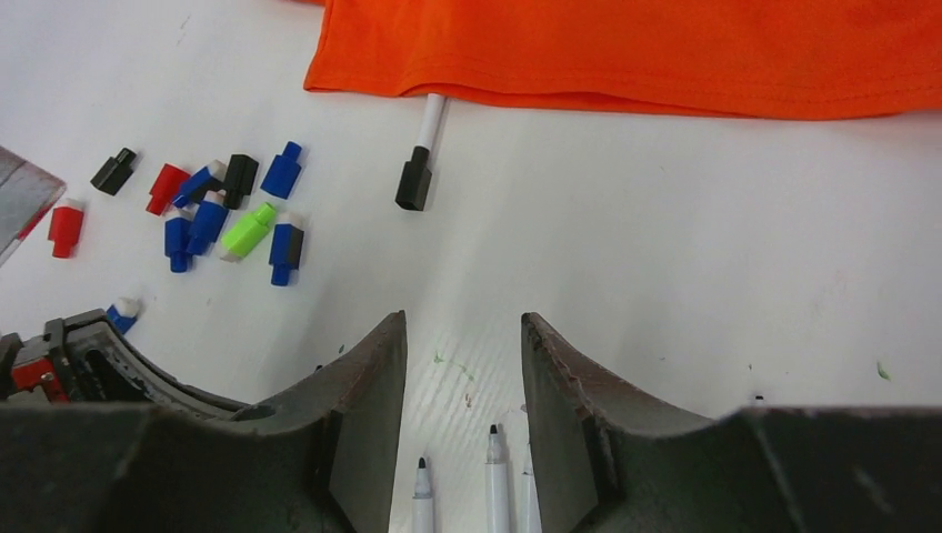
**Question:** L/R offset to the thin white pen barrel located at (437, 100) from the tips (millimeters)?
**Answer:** Looks like 16mm left.

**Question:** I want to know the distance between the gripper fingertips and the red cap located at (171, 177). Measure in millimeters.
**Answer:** 257mm in a straight line.

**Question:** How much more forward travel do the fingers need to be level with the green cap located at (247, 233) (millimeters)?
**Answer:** Looks like 107mm.

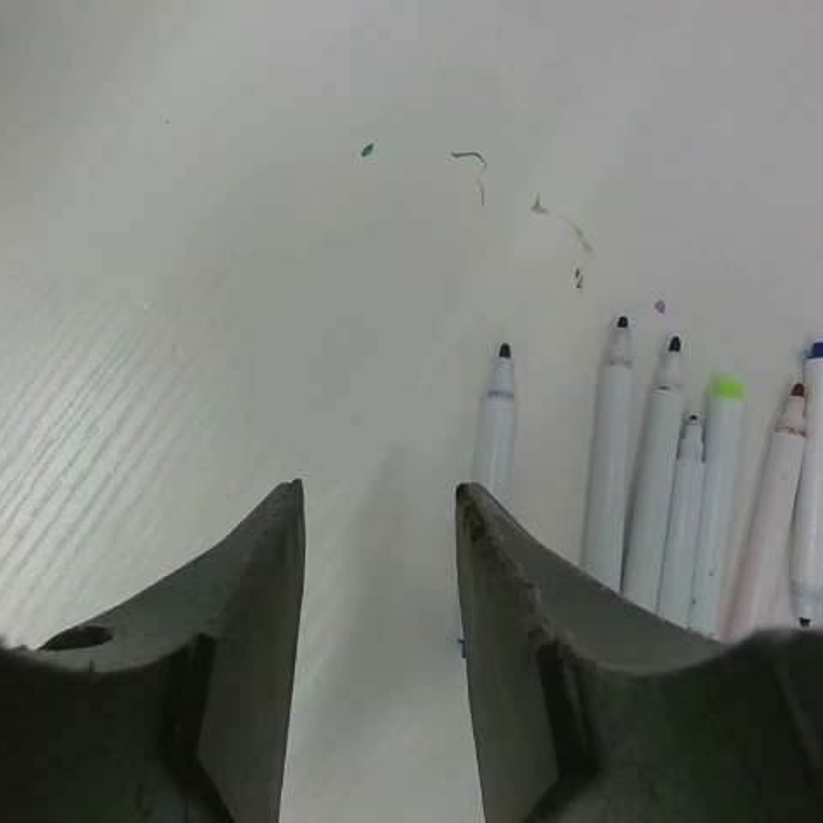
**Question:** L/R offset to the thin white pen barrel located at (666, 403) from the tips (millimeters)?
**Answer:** Looks like 83mm right.

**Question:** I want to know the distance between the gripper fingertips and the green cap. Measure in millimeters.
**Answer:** 125mm in a straight line.

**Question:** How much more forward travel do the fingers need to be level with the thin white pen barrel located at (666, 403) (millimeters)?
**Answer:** Looks like 57mm.

